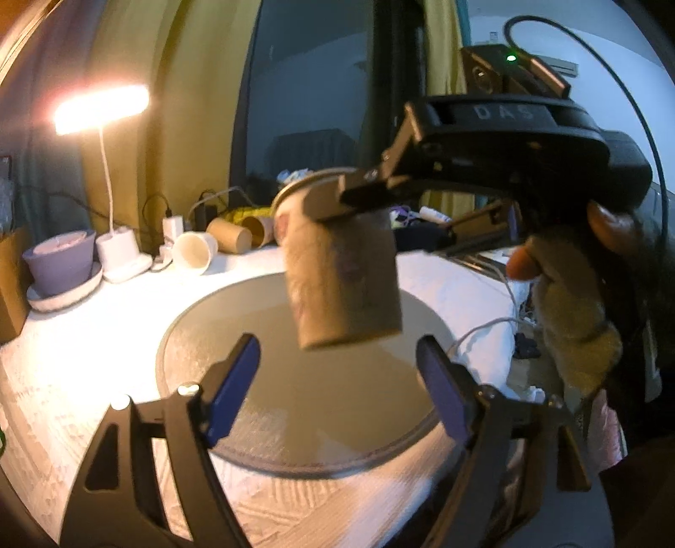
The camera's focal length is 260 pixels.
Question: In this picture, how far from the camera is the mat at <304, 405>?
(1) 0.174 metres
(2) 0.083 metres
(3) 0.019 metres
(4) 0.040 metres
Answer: 1

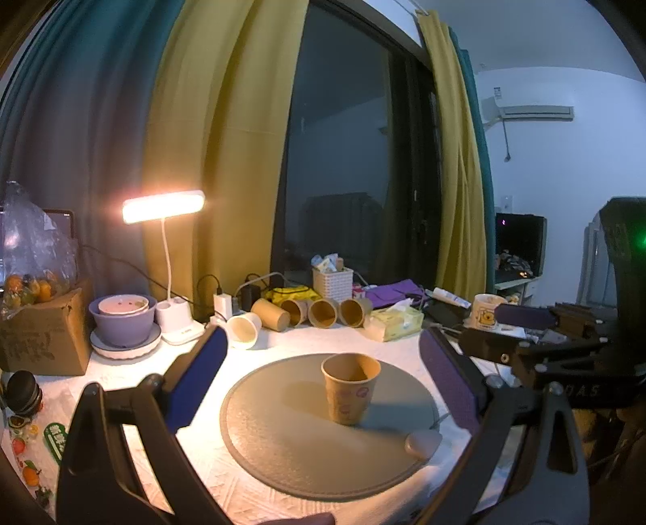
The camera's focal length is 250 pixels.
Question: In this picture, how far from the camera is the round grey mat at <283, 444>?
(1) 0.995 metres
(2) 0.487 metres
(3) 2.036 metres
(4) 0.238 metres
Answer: 4

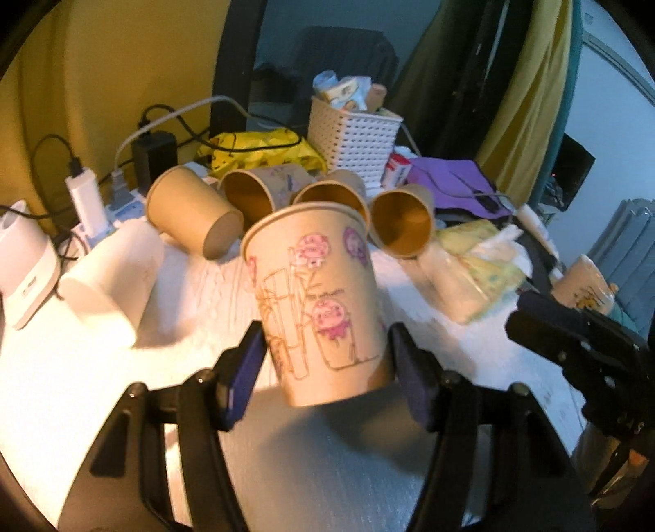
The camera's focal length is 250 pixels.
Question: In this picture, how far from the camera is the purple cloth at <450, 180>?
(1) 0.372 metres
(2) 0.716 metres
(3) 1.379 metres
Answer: 1

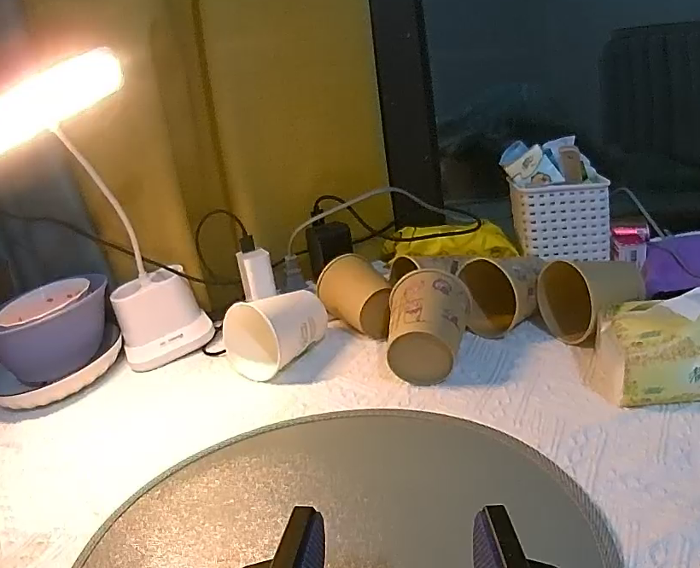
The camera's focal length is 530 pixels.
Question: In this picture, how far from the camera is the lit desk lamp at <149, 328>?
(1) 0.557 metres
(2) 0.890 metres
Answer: 1

